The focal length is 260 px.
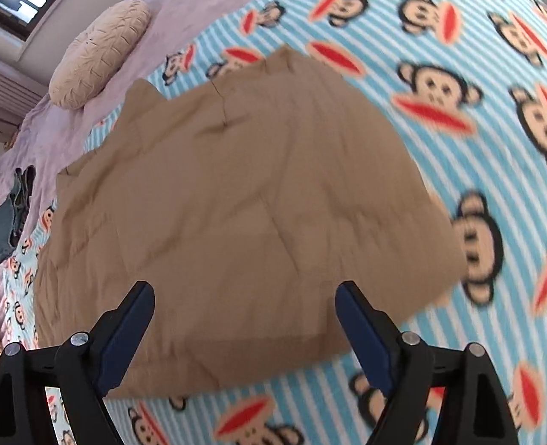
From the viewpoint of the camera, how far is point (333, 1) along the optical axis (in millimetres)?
235

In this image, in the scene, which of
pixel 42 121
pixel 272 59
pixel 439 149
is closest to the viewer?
pixel 439 149

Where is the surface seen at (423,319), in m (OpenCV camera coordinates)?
(0.106, 0.067, 0.150)

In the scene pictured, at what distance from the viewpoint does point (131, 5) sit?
0.405 metres

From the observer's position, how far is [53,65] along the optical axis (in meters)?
1.014

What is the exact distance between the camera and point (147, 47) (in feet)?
1.324

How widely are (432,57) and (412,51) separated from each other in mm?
20

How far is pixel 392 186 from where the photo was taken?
0.164m

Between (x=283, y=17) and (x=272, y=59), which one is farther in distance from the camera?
(x=283, y=17)

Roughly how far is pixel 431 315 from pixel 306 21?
329 mm

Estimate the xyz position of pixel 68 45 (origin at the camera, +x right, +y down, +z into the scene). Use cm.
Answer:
(-127.8, -114.5, 97.4)

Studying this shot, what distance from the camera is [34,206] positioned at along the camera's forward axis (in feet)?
1.659

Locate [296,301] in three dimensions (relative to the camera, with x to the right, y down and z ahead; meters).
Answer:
(0.016, 0.054, 0.171)

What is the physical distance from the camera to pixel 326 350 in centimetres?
16.3

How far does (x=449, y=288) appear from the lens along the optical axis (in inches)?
5.79

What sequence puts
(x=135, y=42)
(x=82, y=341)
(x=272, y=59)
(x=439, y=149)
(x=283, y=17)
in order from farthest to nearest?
(x=135, y=42)
(x=283, y=17)
(x=272, y=59)
(x=439, y=149)
(x=82, y=341)

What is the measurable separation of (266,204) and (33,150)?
1.099 meters

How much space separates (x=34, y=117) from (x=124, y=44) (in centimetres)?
98.8

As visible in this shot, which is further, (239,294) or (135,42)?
(135,42)

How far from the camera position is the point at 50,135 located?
1.955 feet

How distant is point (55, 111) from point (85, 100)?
42.3cm

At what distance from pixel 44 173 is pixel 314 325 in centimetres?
80.4

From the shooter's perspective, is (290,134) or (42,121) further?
(42,121)
